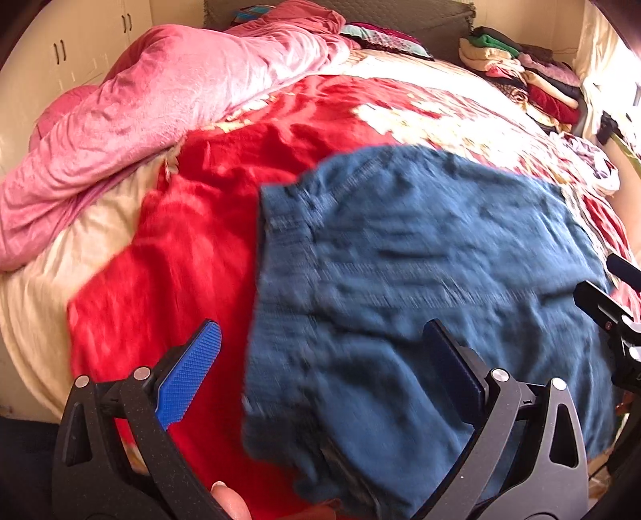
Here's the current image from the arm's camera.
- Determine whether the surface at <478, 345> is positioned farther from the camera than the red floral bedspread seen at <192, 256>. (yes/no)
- no
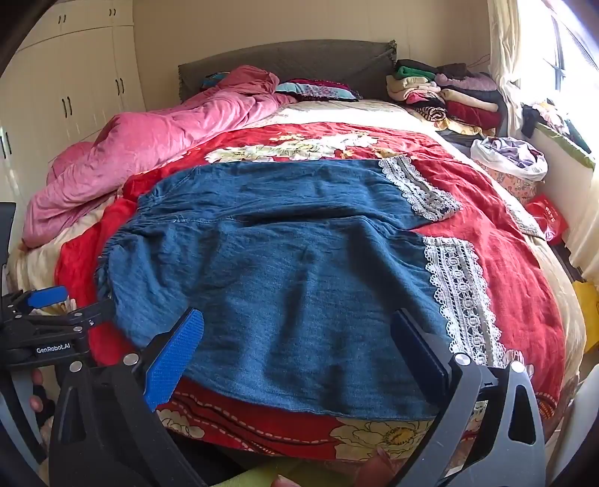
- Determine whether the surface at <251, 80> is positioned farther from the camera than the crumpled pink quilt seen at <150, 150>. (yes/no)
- yes
